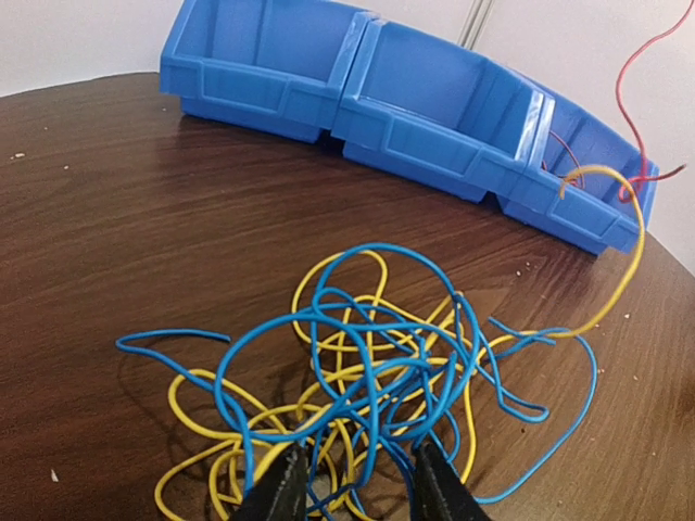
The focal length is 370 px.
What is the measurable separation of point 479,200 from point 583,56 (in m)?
0.52

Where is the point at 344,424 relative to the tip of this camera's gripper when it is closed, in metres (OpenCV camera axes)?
(-0.005, 0.003, 0.032)

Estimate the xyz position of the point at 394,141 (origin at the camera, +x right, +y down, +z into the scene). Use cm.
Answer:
(2.9, -9.9, 26.5)

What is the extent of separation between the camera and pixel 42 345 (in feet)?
0.36

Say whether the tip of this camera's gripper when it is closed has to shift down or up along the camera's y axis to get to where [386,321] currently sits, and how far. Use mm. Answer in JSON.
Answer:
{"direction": "up", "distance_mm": 29}

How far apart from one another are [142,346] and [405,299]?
0.13 m

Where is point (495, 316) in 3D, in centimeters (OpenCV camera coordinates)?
(8.2, 2.6, 20.4)

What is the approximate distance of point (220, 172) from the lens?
0.756 ft

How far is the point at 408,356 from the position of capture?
0.532 feet

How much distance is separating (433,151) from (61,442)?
0.28m

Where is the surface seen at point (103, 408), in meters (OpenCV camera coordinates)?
(-0.091, 0.049, 0.104)

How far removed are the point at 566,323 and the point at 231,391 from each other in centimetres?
21.1

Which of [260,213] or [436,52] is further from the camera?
[436,52]

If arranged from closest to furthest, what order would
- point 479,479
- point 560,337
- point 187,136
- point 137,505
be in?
point 137,505 < point 479,479 < point 560,337 < point 187,136

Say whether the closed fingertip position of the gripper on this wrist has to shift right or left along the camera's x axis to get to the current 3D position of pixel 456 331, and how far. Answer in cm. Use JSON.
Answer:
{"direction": "right", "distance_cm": 4.5}

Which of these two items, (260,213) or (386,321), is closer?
(386,321)

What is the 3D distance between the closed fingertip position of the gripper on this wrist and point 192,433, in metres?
0.06

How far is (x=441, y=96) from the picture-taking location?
43.1 centimetres

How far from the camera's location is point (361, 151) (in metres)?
0.28

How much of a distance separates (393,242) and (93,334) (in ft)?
0.57

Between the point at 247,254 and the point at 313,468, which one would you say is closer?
the point at 313,468

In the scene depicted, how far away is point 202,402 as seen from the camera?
12.0 centimetres

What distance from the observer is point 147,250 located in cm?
16.3

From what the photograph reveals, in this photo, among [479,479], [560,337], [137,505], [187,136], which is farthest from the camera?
[187,136]

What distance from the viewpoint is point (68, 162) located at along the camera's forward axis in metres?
0.19

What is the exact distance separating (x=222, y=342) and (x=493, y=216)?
24.8cm

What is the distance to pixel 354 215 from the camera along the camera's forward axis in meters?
0.24
